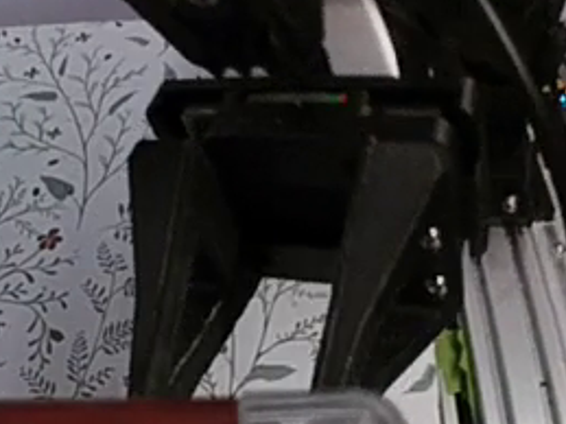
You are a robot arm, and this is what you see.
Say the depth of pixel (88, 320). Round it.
0.46 meters
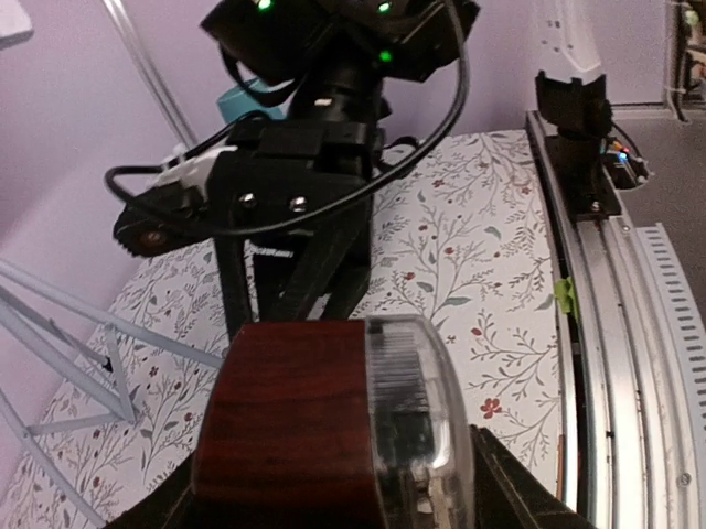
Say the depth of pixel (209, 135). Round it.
0.82 meters
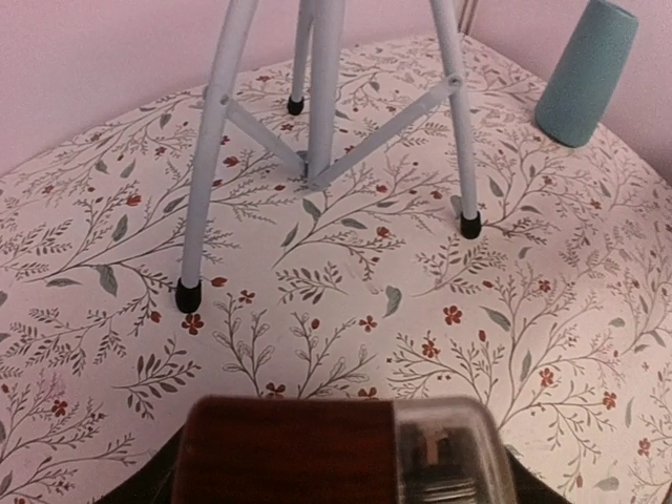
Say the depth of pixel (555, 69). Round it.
0.39 meters
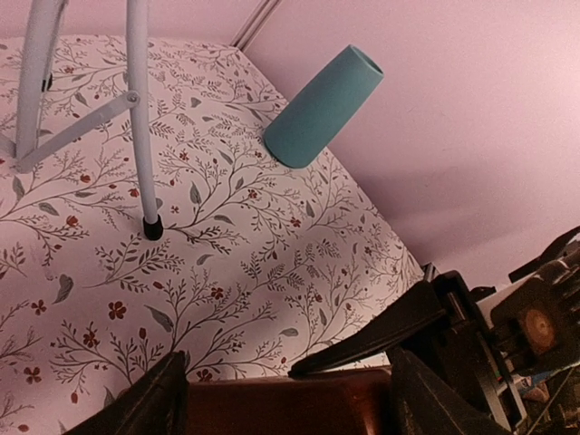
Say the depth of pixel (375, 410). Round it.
0.09 meters
